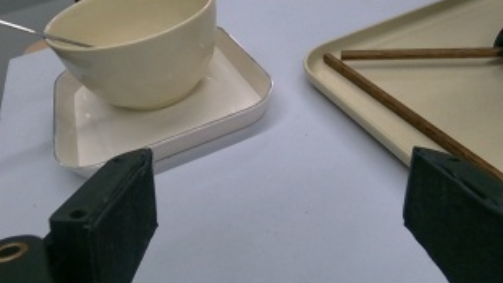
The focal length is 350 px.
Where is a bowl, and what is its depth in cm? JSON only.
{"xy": [146, 23], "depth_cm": 29.7}
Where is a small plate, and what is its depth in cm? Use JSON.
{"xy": [102, 130], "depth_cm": 25.6}
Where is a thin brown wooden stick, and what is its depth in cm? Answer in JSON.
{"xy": [338, 65], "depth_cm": 25.9}
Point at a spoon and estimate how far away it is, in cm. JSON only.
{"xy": [49, 36], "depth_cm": 22.8}
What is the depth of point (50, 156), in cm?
24.7
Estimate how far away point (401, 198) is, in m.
0.177
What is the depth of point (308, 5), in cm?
36.8
